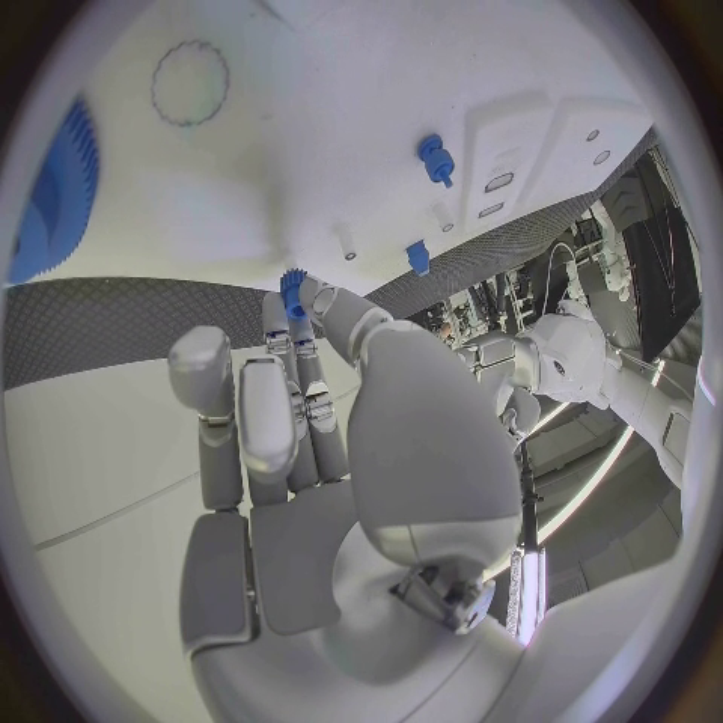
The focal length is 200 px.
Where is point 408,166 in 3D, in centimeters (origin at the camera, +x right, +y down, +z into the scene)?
(2.8, -8.1, 8.6)

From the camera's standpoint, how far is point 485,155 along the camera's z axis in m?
0.081

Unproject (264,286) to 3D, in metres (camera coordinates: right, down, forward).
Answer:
(-0.072, -0.048, 0.149)

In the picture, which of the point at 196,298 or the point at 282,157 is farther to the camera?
the point at 196,298

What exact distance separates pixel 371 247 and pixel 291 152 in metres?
0.104

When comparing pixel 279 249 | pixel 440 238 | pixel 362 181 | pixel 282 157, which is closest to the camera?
pixel 282 157

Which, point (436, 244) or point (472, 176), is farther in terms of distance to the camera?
point (436, 244)

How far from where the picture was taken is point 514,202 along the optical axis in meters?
0.130

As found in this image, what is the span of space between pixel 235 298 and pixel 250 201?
0.320 ft

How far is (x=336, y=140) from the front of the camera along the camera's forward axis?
6.3cm

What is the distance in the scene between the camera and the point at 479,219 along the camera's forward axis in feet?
0.494

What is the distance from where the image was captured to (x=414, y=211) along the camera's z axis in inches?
4.95

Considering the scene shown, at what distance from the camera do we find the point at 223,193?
0.207ft

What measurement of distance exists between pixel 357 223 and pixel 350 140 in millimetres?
57

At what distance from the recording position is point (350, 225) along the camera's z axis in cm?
12.0

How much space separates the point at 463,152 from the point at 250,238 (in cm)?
12.3

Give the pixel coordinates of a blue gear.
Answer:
(61, 187)

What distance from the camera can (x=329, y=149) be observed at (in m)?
0.066
